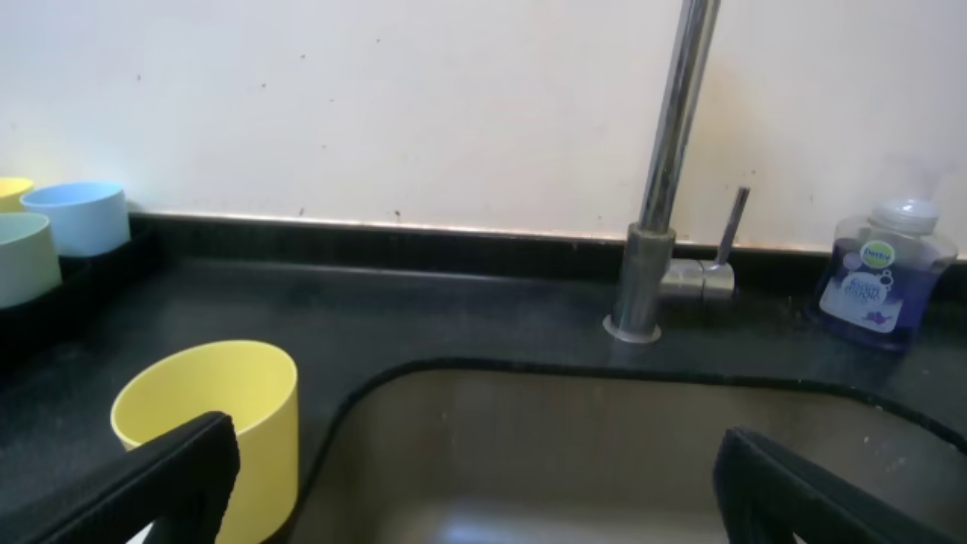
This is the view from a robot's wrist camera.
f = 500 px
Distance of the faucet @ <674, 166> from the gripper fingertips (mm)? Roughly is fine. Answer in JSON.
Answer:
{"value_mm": 310}
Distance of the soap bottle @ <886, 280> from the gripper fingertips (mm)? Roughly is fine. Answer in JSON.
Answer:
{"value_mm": 430}
